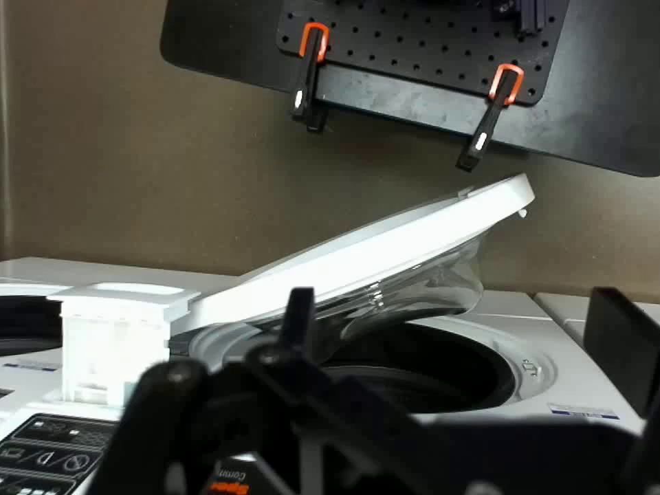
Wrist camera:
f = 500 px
<question>Say the depth of the spot at pixel [25, 267]. No need to be exact.</question>
<answer>1.4 m</answer>
<question>What's the camera's distance to the soap chamber at pixel [117, 337]? No need to be exact.</question>
<answer>0.6 m</answer>
<question>depth check: the spot at pixel [263, 102] vs the spot at pixel [434, 258], which is farther</question>
<answer>the spot at pixel [263, 102]</answer>
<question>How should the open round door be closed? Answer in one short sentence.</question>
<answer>Push it gently by its white rim until it shuts, keeping the opening clear.</answer>
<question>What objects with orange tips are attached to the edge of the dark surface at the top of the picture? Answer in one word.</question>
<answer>Clamps</answer>
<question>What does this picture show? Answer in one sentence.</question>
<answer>A wrist or gripper camera looks down at white washing machines, one with its round door open and a white drawer pulled out, near a dark table with a perforated plate clamped to it.</answer>
